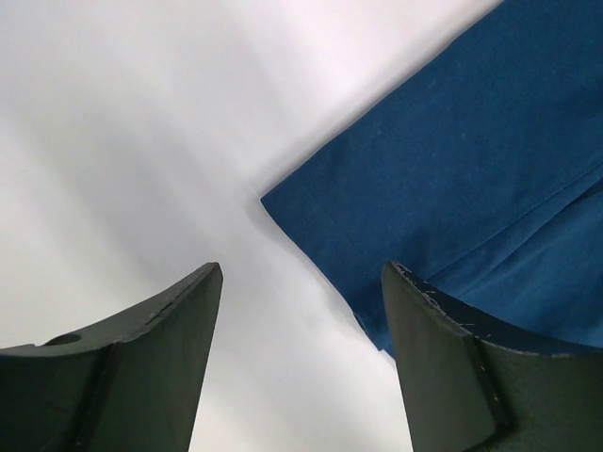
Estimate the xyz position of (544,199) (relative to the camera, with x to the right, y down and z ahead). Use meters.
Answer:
(0.130, -0.016, 0.197)

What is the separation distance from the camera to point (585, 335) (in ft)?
0.720

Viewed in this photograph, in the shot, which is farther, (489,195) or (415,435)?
(489,195)

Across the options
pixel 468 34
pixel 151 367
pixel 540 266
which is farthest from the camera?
pixel 540 266

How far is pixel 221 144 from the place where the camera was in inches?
7.73

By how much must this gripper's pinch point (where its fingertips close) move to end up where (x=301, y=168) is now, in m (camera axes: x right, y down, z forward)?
(-0.001, -0.049, 0.042)

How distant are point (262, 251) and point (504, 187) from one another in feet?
0.455

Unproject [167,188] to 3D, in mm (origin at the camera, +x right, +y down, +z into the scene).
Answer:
(-79, -22, 204)

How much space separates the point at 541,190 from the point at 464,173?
0.045m

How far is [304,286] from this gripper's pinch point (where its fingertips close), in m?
0.071

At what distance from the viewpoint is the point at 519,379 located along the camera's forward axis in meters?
0.055

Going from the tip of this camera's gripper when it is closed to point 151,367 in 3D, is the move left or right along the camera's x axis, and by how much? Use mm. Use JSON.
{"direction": "left", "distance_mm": 34}

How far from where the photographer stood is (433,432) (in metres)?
0.091

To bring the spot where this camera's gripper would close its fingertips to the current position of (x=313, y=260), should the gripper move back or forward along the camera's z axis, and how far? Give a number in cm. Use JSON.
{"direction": "forward", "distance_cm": 5.3}

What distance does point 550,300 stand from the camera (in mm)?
215

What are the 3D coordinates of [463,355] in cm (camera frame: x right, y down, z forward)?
(3.2, 2.6, 7.4)

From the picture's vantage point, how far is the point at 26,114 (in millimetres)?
195

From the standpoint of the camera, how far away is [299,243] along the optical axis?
0.199 m

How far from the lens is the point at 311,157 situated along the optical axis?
7.49 inches

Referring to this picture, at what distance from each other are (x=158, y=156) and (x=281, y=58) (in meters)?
0.085

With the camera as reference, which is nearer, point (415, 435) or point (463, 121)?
point (415, 435)

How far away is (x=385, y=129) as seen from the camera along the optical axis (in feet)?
0.608

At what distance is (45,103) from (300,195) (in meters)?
0.148

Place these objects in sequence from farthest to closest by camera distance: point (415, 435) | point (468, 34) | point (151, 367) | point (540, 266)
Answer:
1. point (540, 266)
2. point (468, 34)
3. point (415, 435)
4. point (151, 367)

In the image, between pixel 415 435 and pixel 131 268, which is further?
pixel 131 268

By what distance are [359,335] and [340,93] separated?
0.144m
